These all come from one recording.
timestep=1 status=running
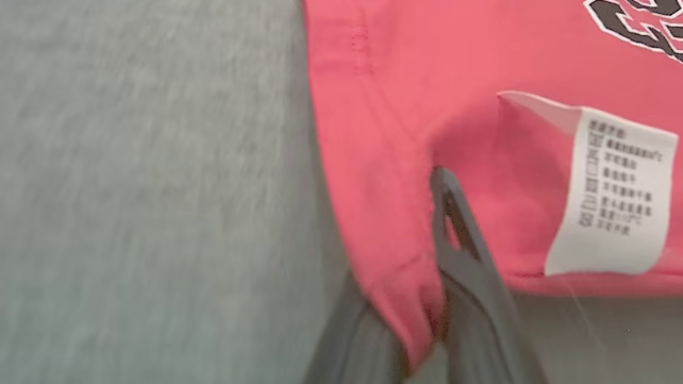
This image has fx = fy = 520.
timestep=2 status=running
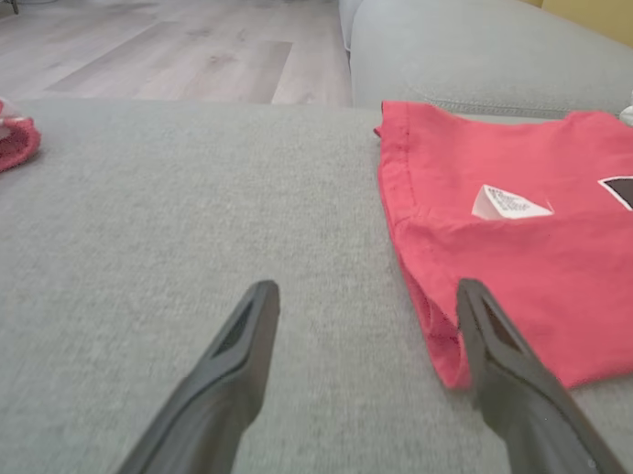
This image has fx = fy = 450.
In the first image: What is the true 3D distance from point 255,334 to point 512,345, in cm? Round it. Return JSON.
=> {"value_cm": 5}
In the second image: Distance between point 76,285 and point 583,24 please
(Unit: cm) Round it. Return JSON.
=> {"value_cm": 140}
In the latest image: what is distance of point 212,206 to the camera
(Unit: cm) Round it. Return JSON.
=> {"value_cm": 25}
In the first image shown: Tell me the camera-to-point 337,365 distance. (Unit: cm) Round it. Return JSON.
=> {"value_cm": 7}
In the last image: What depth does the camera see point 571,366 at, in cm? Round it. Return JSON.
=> {"value_cm": 15}
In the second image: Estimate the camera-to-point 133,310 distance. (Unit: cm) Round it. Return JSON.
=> {"value_cm": 19}
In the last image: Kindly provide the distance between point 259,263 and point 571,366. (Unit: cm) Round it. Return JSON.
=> {"value_cm": 14}
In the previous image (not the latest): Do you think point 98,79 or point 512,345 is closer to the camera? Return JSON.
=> {"value": "point 512,345"}
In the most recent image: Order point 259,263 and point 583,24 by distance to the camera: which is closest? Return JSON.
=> {"value": "point 259,263"}
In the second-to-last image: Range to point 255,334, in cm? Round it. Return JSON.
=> {"value_cm": 10}
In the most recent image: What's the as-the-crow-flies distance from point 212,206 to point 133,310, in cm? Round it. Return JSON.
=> {"value_cm": 8}
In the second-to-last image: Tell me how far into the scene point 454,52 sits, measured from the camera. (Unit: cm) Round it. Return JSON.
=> {"value_cm": 15}
